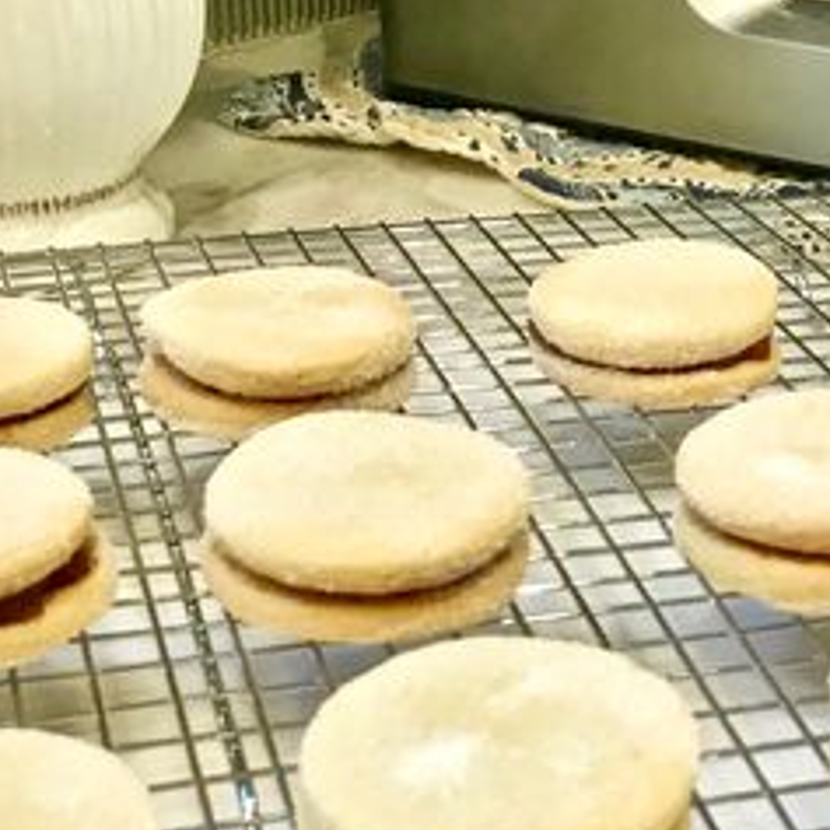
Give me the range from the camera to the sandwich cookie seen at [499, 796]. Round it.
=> Around 45 cm.
